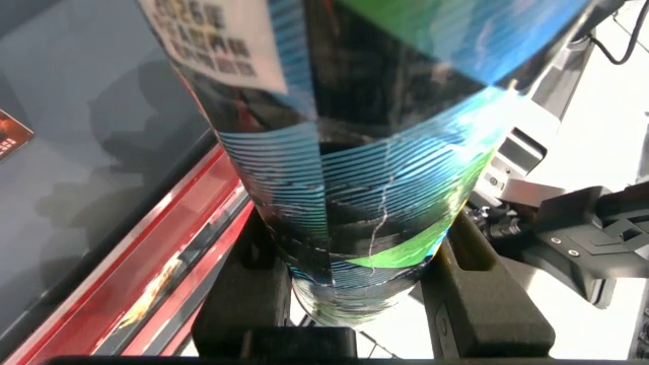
Point (291, 49) has a depth from the camera of 36 millimeters.
distance from point (390, 281) to point (573, 138) is roughly 463 millimeters
A straight line from point (270, 112) to point (531, 237) would be 356 millimeters long.
Measured point to point, point (210, 337) and point (291, 49) are 58 millimeters apart.
Seen from the camera, point (270, 112) lies at a depth of 44 millimeters.
